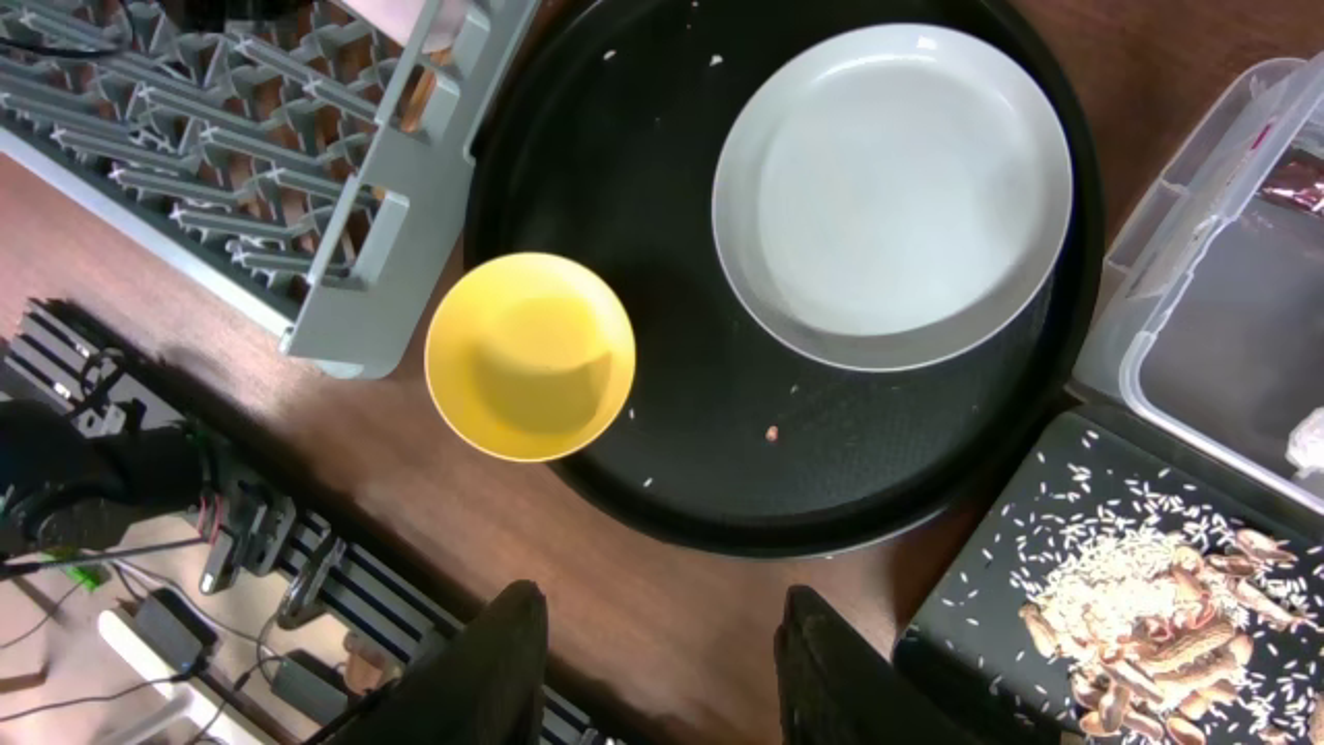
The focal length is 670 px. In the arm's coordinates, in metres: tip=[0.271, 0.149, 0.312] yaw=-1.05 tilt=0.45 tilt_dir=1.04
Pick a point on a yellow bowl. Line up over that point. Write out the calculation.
Yellow bowl: at (530, 338)
Going straight down, the gripper lands at: (782, 408)
Gap right in the picture ≈ -0.158 m
Gap up in the picture ≈ 0.041 m
Picture right, in the arm's axes = (cos(yaw), sin(yaw)) = (cos(-1.05), sin(-1.05)) = (0.498, -0.867)
Picture up, in the arm's axes = (-sin(yaw), cos(yaw)) = (0.867, 0.498)
Move = gap right · picture right + gap up · picture up = -0.158 · (0.498, -0.867) + 0.041 · (0.867, 0.498) = (-0.043, 0.157) m
New position = tip + move = (0.271, 0.149) + (-0.043, 0.157) = (0.228, 0.306) m
Distance to move = √((-0.043)² + 0.157²) = 0.163 m
Lined up before the move (within 0.02 m)? 0.163 ≥ 0.02, so no
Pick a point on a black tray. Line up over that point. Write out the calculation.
Black tray: at (600, 152)
Going straight down, the gripper lands at: (782, 408)
Gap right in the picture ≈ -0.115 m
Gap up in the picture ≈ 0.159 m
Picture right, in the arm's axes = (cos(yaw), sin(yaw)) = (cos(-1.05), sin(-1.05)) = (0.498, -0.867)
Picture up, in the arm's axes = (-sin(yaw), cos(yaw)) = (0.867, 0.498)
Move = gap right · picture right + gap up · picture up = -0.115 · (0.498, -0.867) + 0.159 · (0.867, 0.498) = (0.081, 0.179) m
New position = tip + move = (0.271, 0.149) + (0.081, 0.179) = (0.352, 0.328) m
Distance to move = √(0.081² + 0.179²) = 0.196 m
Lined up before the move (within 0.02 m)? 0.196 ≥ 0.02, so no
